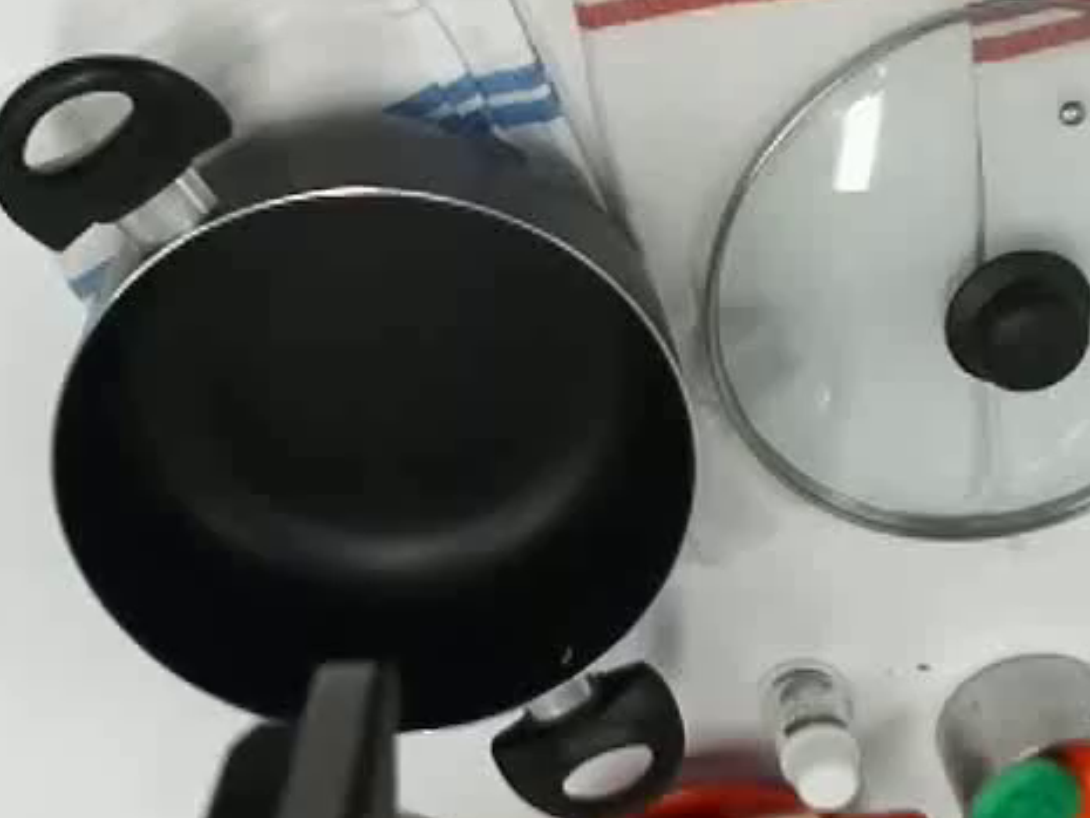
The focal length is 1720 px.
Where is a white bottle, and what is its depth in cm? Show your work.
Location: (807, 711)
Opposite edges: (797, 663), (827, 810)
Apparent size = sqrt((827 - 797)^2 + (810 - 663)^2) = 150 px
True size: about 7.5 cm
Distance = focal length * true size / apparent size = 1720 * 7.5 / 150 = 86.0 cm
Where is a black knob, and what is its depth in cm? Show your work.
Location: (1027, 294)
Opposite edges: (1019, 251), (1019, 390)
Apparent size = 390 - 251 = 139 px
True size: about 5.6 cm
Distance = focal length * true size / apparent size = 1720 * 5.6 / 139 = 69.3 cm
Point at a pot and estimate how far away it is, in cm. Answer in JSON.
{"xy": [371, 423], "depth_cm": 76.0}
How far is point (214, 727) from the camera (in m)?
0.86
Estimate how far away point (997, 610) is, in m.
0.83
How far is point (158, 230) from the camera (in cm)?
60.3
